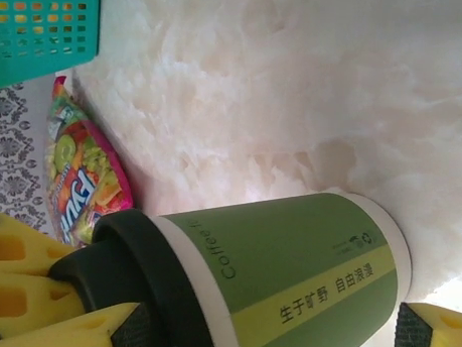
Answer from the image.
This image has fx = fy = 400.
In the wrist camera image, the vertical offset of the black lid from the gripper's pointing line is 2 mm up.
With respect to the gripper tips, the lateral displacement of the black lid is 40 mm left.
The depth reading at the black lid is 109 mm.
